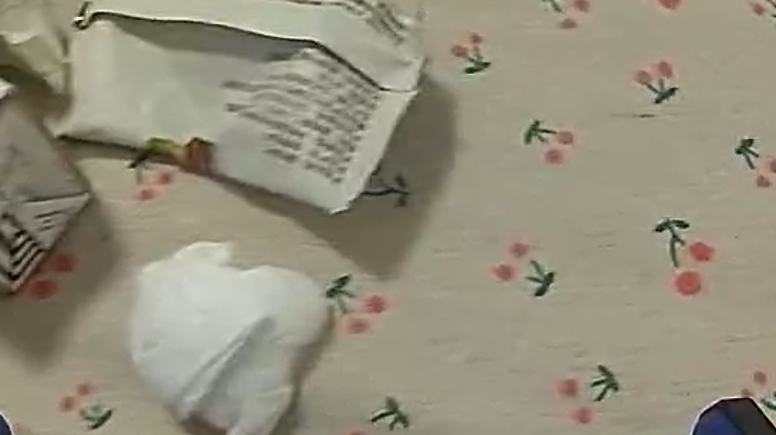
[request] Is the white tissue wad more or less of a hazard to an arm working on the right side of the view than to one on the left?
a: more
b: less
[reply] b
[request] Trimming the image from the bottom edge upward, which of the white tissue wad or the torn printed wrapper stays visible longer?
a: the white tissue wad
b: the torn printed wrapper
[reply] b
